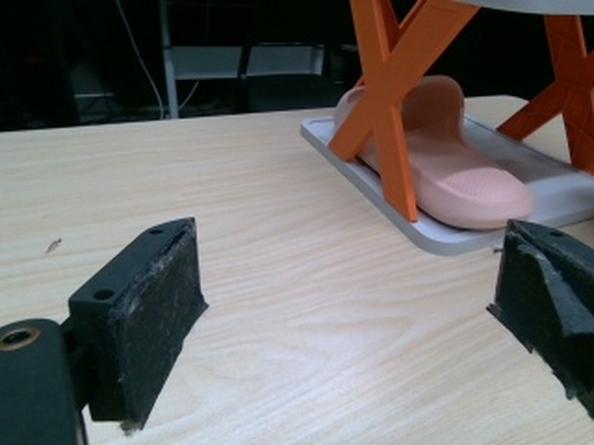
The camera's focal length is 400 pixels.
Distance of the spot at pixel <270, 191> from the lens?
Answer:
35.2 centimeters
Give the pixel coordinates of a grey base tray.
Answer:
<563, 199>
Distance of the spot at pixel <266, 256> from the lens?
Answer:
27.8 centimeters
